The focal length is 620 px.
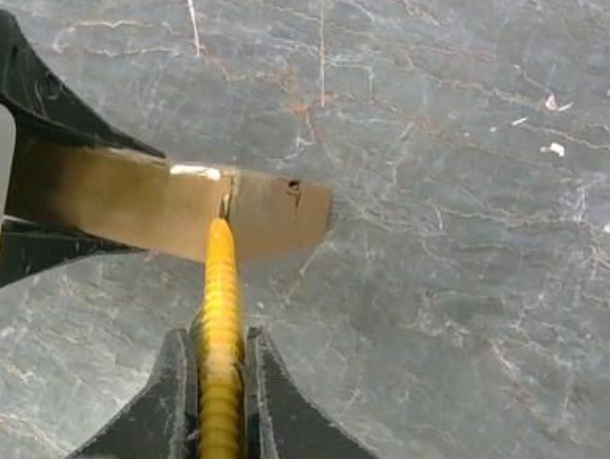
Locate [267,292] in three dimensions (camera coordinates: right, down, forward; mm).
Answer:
(-20, 33, 328)

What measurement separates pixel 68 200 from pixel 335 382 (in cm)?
15.9

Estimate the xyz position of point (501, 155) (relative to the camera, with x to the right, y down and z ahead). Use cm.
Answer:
(9.8, -3.6, 32.6)

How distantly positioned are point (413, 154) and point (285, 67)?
0.308 ft

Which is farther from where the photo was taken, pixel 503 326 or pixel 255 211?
pixel 503 326

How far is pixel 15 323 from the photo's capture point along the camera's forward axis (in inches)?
13.93

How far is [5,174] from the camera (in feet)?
0.388

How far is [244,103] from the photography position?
36.7 cm

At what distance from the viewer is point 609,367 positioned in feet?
0.939

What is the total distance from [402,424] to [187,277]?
0.138m

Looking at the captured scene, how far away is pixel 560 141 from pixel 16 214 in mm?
257

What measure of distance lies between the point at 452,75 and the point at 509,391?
166 mm

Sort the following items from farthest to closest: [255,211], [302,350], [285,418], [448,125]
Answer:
[448,125] → [302,350] → [255,211] → [285,418]

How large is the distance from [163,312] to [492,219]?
7.03 inches

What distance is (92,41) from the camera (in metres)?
0.407

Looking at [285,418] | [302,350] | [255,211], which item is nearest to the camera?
[285,418]

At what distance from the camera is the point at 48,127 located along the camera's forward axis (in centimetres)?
20.3

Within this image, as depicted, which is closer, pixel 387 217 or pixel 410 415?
pixel 410 415

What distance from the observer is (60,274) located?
0.358 meters

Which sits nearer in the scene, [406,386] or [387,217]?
[406,386]

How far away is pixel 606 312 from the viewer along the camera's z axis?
29.4 centimetres

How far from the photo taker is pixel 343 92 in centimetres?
35.6

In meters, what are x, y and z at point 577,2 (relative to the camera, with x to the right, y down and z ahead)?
(0.140, -0.117, 0.344)
